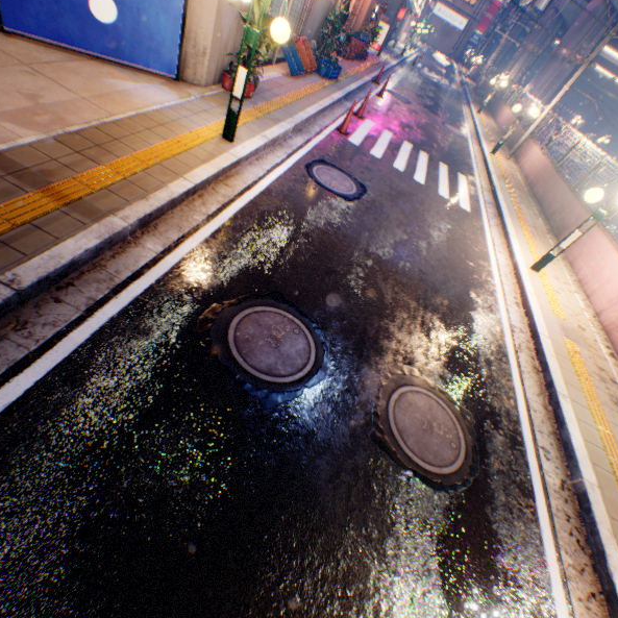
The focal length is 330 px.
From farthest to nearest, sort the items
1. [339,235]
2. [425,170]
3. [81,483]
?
1. [425,170]
2. [339,235]
3. [81,483]

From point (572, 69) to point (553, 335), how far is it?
29.4 metres

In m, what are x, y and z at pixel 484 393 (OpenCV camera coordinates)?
(2.48, 1.21, 4.73)

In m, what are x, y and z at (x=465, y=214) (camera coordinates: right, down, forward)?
(4.39, -2.64, 9.52)

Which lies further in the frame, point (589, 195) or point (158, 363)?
point (589, 195)

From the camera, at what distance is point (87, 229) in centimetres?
353

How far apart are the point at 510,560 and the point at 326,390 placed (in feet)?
7.90

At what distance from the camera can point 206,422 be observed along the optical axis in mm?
2931

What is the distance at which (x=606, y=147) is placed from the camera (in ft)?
197

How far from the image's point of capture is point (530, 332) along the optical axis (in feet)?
20.7

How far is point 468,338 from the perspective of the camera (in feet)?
18.0

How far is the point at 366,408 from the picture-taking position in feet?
12.3

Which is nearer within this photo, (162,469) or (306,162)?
(162,469)

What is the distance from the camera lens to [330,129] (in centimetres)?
962

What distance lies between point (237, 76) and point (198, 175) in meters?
1.86

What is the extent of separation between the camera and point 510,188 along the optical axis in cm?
1288

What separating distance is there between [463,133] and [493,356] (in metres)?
16.7

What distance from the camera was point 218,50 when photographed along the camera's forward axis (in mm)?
7098

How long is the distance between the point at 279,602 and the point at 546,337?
6154mm

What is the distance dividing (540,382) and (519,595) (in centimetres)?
334

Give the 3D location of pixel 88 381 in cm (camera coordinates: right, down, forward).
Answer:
(-186, 62, 276)

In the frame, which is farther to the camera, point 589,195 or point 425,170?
point 425,170

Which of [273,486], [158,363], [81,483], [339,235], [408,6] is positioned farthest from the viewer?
[408,6]
